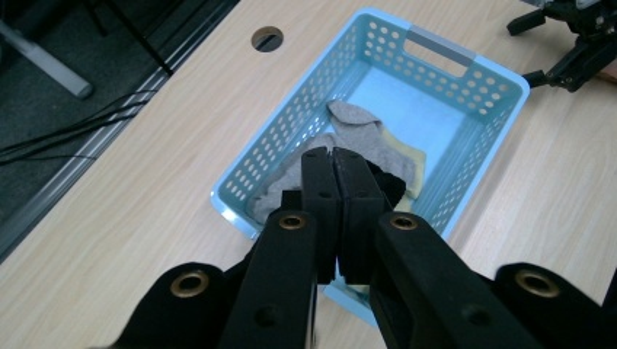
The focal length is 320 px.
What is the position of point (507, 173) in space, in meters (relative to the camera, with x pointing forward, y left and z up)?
(0.386, -0.244, 0.001)

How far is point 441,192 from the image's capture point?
0.378m

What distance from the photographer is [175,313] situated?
0.053 metres

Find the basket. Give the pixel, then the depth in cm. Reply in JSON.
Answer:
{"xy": [501, 80], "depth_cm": 34.1}

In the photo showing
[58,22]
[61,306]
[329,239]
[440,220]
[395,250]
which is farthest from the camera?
[58,22]

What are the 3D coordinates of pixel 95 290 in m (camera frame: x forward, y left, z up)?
(0.378, 0.257, -0.139)

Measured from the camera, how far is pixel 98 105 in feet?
4.073

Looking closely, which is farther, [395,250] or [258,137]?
[258,137]

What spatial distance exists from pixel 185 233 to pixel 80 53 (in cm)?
138.0

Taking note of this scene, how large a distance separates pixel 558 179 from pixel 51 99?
1637mm

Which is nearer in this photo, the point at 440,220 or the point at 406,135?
the point at 440,220

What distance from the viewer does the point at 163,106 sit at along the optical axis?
0.456 m

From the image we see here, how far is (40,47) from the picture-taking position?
4.304ft

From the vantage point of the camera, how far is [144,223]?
400 millimetres

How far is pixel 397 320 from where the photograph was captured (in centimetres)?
7.2

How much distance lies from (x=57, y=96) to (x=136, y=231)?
1.244m

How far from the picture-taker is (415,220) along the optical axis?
0.078 m

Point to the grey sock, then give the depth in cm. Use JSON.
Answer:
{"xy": [357, 134], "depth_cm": 40.1}

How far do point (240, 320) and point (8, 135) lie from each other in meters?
1.663

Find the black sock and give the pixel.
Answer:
(389, 188)
